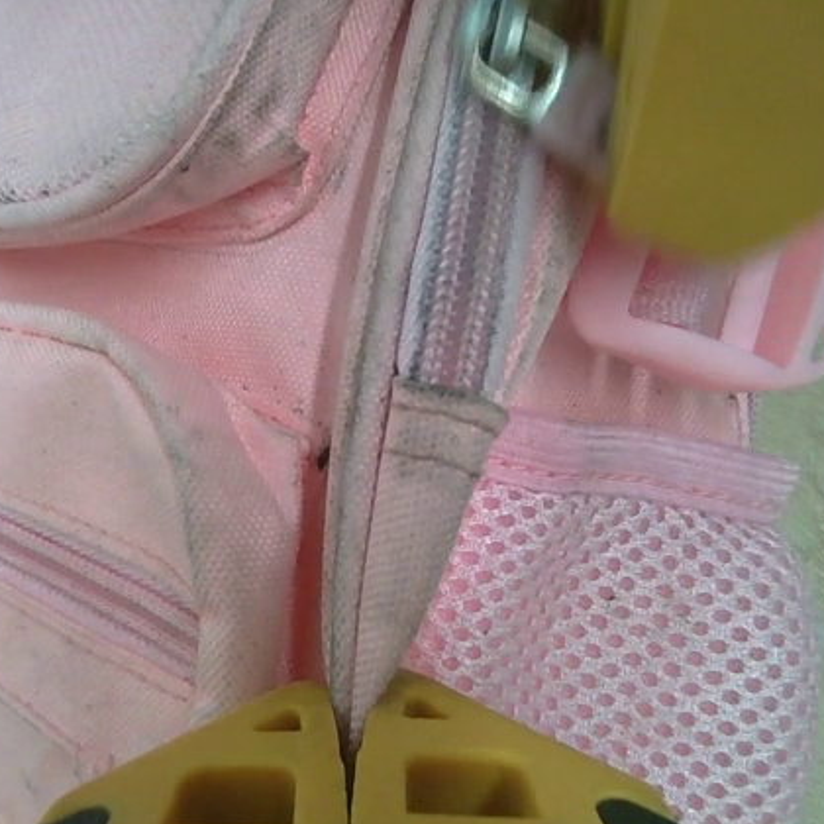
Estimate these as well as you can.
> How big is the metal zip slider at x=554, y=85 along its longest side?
Around 0.020 m long.
